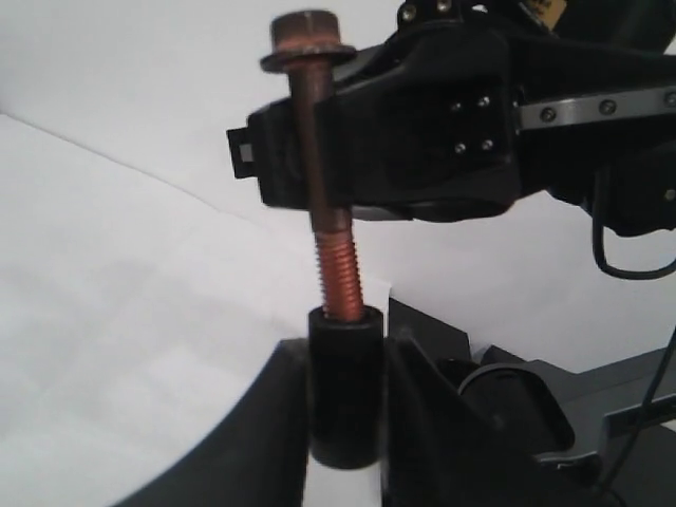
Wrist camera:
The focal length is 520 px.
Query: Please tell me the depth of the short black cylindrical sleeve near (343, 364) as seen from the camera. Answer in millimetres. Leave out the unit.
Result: 106
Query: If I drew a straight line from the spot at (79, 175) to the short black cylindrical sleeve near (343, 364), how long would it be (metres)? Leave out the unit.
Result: 0.649
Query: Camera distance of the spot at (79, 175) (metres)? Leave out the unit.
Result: 0.659
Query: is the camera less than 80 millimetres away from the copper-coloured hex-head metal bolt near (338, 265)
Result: No.
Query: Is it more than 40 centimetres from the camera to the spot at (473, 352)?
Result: Yes.
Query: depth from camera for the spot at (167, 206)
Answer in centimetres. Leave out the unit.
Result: 68.4
